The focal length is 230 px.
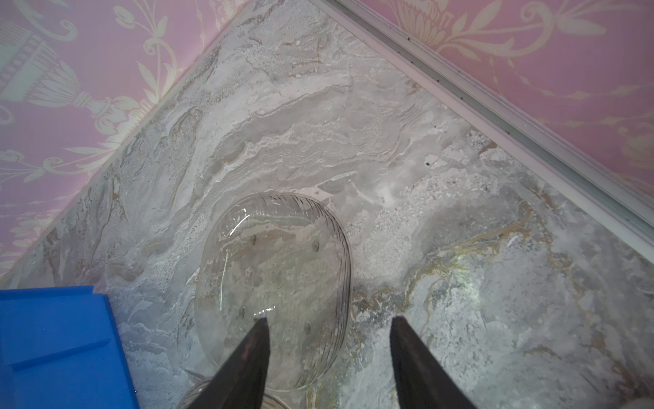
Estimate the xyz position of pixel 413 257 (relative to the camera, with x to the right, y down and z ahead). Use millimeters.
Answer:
(67, 43, 181)

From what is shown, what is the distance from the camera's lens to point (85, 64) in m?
0.269

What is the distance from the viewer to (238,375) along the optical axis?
6.4cm

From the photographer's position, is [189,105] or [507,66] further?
[189,105]

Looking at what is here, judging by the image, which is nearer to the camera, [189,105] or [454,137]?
[454,137]

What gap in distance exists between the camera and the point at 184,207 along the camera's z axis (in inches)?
10.40

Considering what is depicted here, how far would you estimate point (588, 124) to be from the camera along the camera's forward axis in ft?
0.586

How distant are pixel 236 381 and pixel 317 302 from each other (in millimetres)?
139

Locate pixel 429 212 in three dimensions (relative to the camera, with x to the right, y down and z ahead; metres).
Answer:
(0.081, 0.010, 0.184)

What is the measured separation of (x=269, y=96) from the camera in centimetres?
26.0

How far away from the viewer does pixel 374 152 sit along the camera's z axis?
0.683 ft

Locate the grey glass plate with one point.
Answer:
[273, 264]

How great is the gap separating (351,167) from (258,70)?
0.169m

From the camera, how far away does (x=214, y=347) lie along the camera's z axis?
8.52 inches

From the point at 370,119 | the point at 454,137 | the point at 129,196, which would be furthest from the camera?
the point at 129,196

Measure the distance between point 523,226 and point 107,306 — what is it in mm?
415

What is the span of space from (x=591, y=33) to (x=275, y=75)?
0.258 m

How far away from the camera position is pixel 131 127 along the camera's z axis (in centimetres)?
34.5
